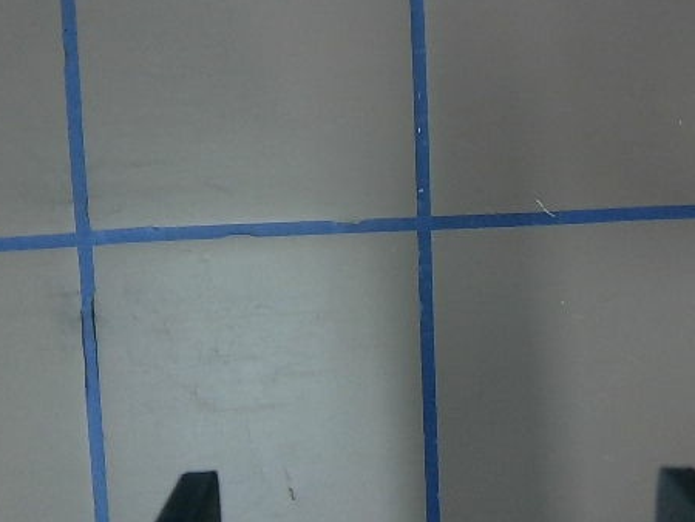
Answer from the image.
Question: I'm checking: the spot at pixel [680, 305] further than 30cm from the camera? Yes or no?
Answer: yes

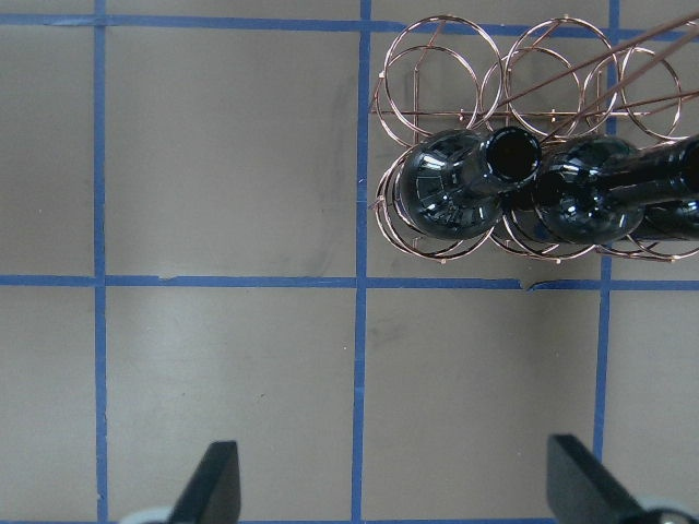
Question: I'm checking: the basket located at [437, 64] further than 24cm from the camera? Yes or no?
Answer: yes

